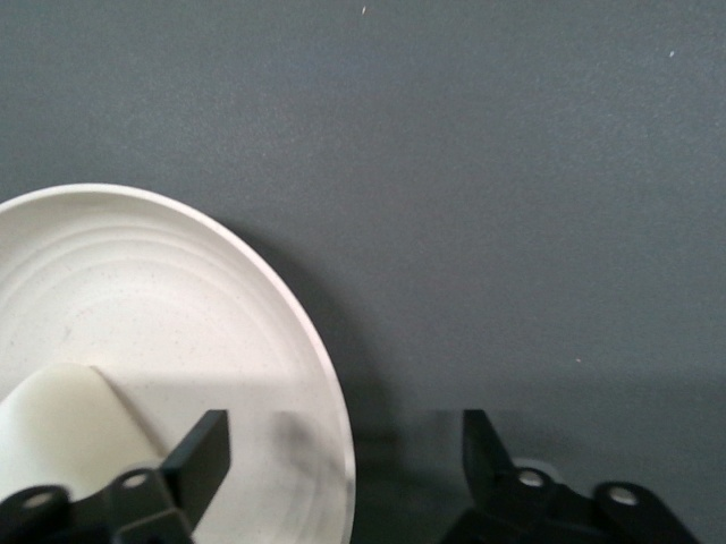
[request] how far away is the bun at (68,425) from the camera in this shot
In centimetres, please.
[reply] Its depth is about 16.0 centimetres.
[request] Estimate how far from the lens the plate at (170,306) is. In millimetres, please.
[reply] Somewhere near 174 millimetres.
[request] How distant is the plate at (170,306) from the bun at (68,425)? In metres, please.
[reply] About 0.055 metres.
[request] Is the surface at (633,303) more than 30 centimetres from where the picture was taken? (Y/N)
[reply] N
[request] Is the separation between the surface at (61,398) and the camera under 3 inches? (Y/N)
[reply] N
